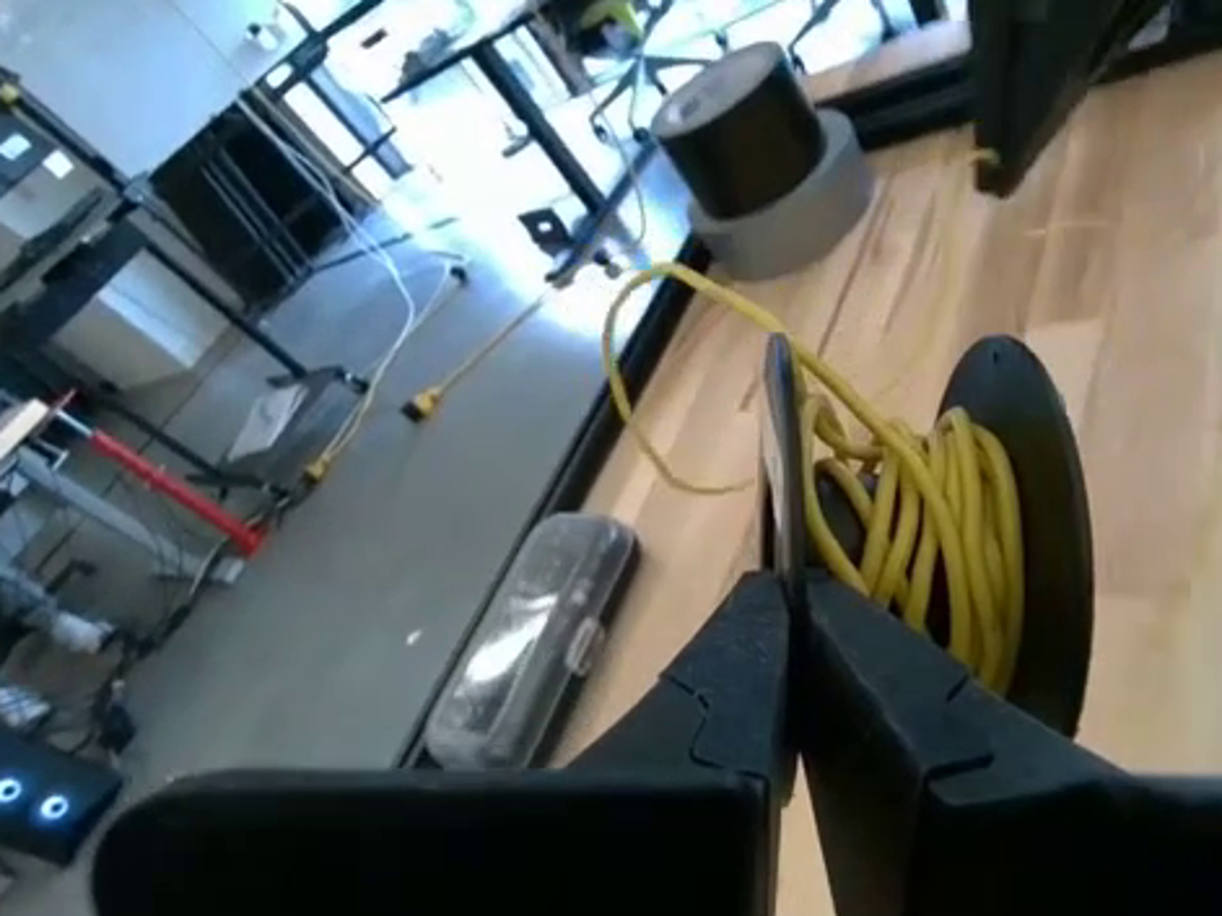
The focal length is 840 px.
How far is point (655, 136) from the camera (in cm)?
60.6
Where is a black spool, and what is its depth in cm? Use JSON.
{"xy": [735, 125], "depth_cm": 57.0}
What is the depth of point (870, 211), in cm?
63.6
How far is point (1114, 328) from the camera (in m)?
0.437
